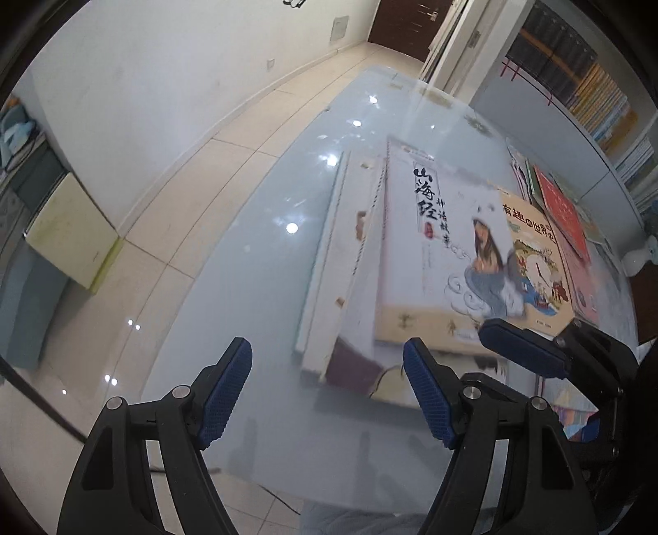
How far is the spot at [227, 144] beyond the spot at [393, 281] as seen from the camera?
Approximately 100.0 centimetres.
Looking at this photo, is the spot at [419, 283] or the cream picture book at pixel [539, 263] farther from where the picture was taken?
The cream picture book at pixel [539, 263] is farther.
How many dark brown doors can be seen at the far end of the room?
There is one dark brown door at the far end.
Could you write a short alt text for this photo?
Black gripper jaws with blue pads reach toward illustrated books stacked on a glossy pale table in a tiled room.
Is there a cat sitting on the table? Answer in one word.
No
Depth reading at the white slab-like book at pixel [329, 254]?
It's 19.6 centimetres away.
